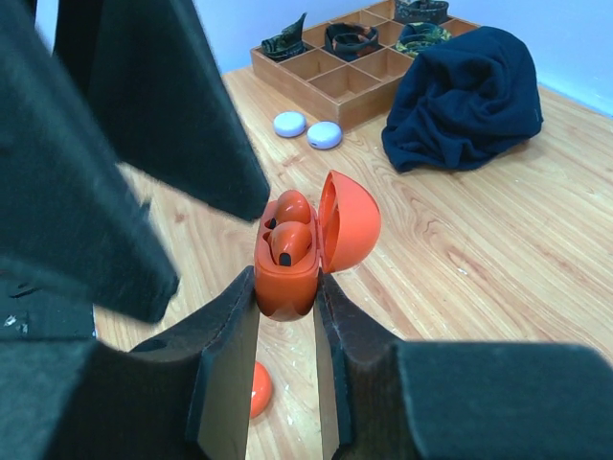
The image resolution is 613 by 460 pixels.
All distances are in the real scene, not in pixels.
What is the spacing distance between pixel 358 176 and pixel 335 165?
0.04m

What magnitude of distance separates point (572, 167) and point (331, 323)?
0.51 meters

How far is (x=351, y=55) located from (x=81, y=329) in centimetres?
54.2

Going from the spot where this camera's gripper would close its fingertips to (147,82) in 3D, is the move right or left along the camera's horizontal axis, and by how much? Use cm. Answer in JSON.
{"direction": "left", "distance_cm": 3.7}

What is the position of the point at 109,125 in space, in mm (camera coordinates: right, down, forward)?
(-59, -31, 111)

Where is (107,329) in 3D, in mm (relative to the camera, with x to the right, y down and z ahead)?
(-195, 101, 368)

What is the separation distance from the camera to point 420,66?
1.585 ft

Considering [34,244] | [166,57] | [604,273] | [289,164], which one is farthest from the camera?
[289,164]

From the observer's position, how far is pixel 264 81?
0.68 metres

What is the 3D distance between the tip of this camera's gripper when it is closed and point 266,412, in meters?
0.20

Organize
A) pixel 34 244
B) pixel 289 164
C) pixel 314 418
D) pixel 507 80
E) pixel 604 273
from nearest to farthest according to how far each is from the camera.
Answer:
pixel 34 244, pixel 314 418, pixel 604 273, pixel 507 80, pixel 289 164

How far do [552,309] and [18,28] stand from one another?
0.41 m

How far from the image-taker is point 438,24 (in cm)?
66.6

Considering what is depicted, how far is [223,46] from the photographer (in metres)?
0.71

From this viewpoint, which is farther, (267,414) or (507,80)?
(507,80)

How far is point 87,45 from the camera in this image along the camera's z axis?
102 millimetres

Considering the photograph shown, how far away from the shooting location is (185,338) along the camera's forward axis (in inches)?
3.10

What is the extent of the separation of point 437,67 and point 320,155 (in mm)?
185

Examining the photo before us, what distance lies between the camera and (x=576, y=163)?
0.47 meters

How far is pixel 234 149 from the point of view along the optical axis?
0.351 ft

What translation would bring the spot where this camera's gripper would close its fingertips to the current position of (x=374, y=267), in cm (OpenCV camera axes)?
(8.0, 2.2, 24.0)

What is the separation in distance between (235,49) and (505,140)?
0.53 meters

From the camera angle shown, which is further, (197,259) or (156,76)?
(197,259)

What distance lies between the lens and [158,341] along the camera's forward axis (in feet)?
0.25

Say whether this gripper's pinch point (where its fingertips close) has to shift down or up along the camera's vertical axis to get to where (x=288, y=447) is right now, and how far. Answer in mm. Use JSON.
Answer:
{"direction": "down", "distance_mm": 149}

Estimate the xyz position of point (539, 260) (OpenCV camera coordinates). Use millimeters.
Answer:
(240, 33, 376)

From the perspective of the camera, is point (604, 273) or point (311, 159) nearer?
point (604, 273)
